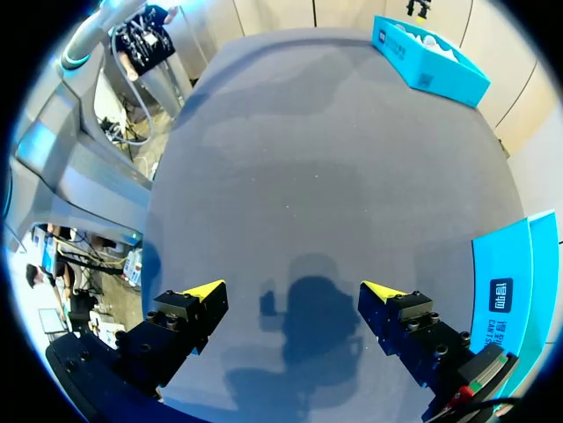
40 cm: is the spot at (x=225, y=356) farther than that from the camera? Format: JSON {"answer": false}
If I'm looking through this camera, how far away is the spot at (x=339, y=255)? I need it in cm. Format: JSON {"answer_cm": 24.7}
What margin of depth does the spot at (x=170, y=129) have over the spot at (x=151, y=299)? I need it in cm. Format: JSON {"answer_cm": 123.1}
